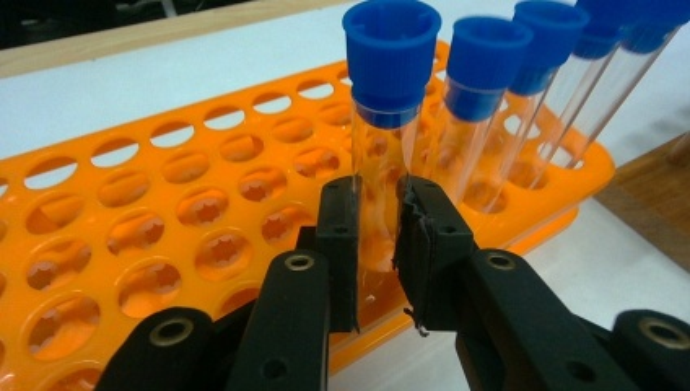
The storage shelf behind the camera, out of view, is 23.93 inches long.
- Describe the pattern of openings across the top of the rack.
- Rows of round holes
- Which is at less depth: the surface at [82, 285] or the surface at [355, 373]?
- The surface at [82, 285]
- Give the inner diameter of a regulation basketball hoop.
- 18 inches (about 46 cm)
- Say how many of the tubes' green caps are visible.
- None; the caps are blue
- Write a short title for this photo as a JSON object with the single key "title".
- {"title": "Gripper Holding a Blue-Capped Tube by an Orange Rack"}
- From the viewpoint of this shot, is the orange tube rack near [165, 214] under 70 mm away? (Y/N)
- N
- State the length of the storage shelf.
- 23.93 inches
